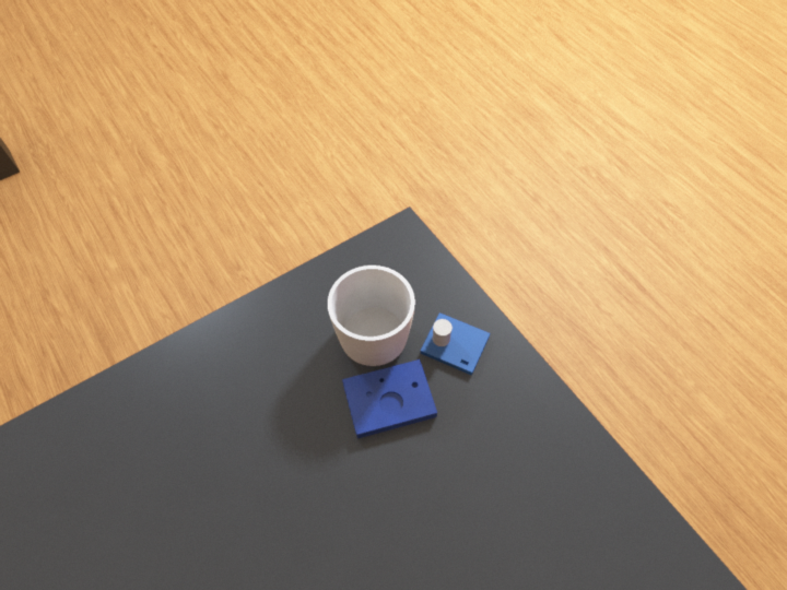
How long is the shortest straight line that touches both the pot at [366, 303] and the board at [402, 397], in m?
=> 0.010 m.
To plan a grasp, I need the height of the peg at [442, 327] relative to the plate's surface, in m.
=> 0.031 m.
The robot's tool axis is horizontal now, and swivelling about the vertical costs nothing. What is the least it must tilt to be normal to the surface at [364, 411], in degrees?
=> 90 degrees.
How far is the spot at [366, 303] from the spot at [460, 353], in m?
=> 0.140 m.
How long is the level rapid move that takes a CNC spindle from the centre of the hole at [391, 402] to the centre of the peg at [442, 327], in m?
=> 0.110 m.
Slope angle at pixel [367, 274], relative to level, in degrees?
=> 86 degrees.
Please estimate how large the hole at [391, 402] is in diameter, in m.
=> 0.029 m.
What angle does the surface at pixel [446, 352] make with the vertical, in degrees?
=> 89 degrees.
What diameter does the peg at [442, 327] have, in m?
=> 0.023 m.
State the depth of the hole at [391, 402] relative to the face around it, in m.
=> 0.004 m.
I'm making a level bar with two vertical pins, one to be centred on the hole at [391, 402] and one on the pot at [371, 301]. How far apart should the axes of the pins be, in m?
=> 0.102 m.
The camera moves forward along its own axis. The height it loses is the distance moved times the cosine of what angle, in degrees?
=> 31 degrees.
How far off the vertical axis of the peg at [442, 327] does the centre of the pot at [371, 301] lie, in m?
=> 0.088 m.
